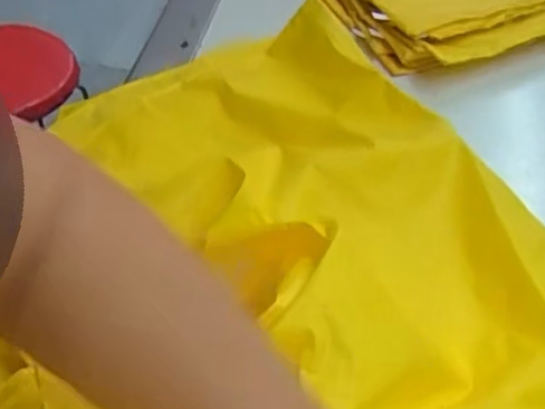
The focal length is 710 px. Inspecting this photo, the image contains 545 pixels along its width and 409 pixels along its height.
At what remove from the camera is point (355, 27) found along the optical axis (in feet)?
2.395

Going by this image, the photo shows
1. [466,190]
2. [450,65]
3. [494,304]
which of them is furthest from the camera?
[450,65]

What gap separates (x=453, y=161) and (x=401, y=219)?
2.92 inches

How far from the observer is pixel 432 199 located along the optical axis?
501 mm

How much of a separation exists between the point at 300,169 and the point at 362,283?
4.99 inches

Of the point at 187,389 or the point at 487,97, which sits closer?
the point at 187,389

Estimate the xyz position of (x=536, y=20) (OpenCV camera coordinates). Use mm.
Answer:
(274, -191, 713)

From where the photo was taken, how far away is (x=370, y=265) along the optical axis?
0.418 m

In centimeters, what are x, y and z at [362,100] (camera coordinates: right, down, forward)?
(7.7, -9.0, 60.8)

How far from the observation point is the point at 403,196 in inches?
19.43

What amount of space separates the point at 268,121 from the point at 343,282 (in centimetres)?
22.4

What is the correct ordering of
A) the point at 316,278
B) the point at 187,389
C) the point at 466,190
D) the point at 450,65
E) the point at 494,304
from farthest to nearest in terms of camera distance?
the point at 450,65 > the point at 466,190 > the point at 494,304 > the point at 316,278 > the point at 187,389

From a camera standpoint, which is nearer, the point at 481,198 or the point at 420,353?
the point at 420,353

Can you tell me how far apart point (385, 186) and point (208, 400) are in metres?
0.258

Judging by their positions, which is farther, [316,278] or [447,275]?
[447,275]

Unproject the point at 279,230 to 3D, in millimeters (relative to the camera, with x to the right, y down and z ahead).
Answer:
(5, 15, 424)

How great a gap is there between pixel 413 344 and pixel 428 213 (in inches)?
4.48

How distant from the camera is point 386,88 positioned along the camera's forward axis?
0.618 m

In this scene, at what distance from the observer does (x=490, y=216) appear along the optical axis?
1.653 feet

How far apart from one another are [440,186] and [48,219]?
300mm

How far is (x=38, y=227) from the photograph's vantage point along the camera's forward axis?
0.295 meters

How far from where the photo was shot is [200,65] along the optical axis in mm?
657

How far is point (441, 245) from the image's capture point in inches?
18.82
